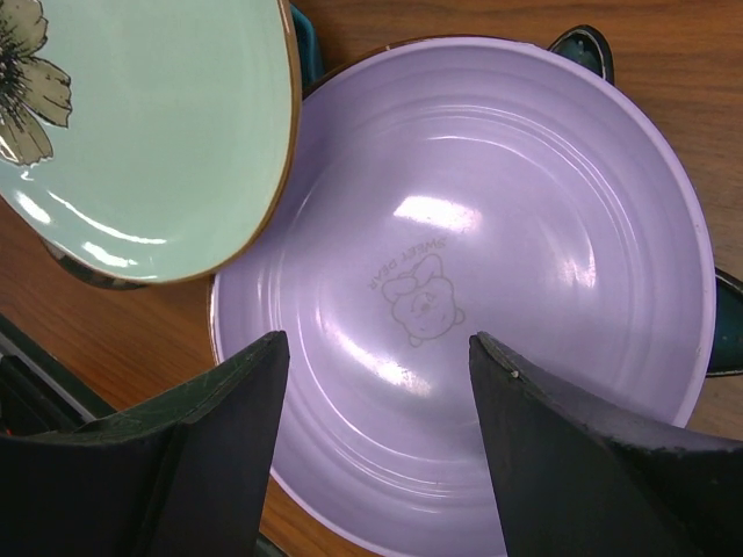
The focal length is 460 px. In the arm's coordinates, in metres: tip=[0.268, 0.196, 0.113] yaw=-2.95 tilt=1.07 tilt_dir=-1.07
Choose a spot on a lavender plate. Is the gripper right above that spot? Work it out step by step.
Lavender plate: at (464, 291)
Going straight down, the gripper lands at: (434, 339)
Error right in the image ≈ 0.013 m
Error up in the image ≈ 0.020 m
Image right, in the arm's axes = (cos(yaw), sin(yaw)) = (cos(-2.95), sin(-2.95)) = (-0.982, -0.190)
Image up, in the arm's axes = (-sin(yaw), cos(yaw)) = (0.190, -0.982)
Move = error right × image right + error up × image up = 0.013 × (-0.982, -0.190) + 0.020 × (0.190, -0.982) = (-0.009, -0.022) m
Goal = tip + move = (0.268, 0.196) + (-0.009, -0.022) = (0.259, 0.174) m
Distance to move = √((-0.009)² + (-0.022)²) = 0.024 m
Lined up (within 0.02 m)? 0.024 ≥ 0.02, so no
